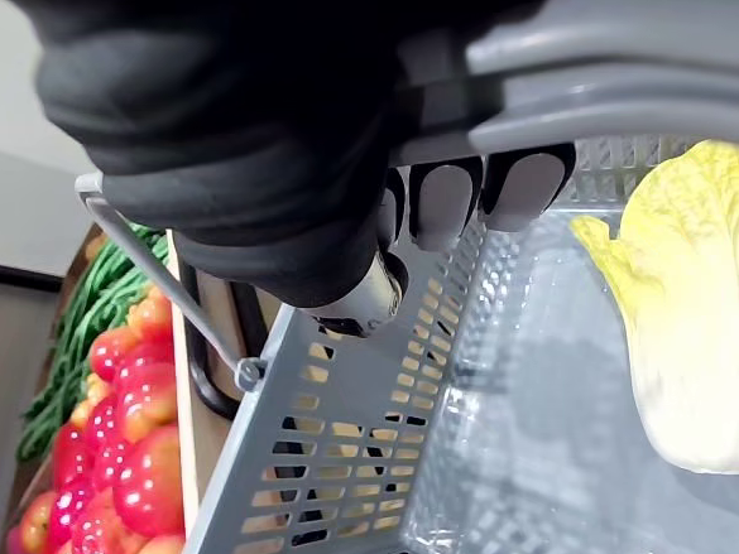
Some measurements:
is the camera less than 3 cm away from the surface at x=239, y=250
(Y/N)

N.

How do the surface at x=211, y=239 and the surface at x=436, y=309 compare, which is closer to the camera?

Closer: the surface at x=211, y=239

What depth does the camera see the surface at x=734, y=316 at?

It's about 17.8 cm away.

ok so the surface at x=252, y=206 and the surface at x=465, y=406, which one is further away from the camera in this shot

The surface at x=465, y=406 lies farther out.

please estimate depth for the surface at x=584, y=438

That's 26.6 cm.

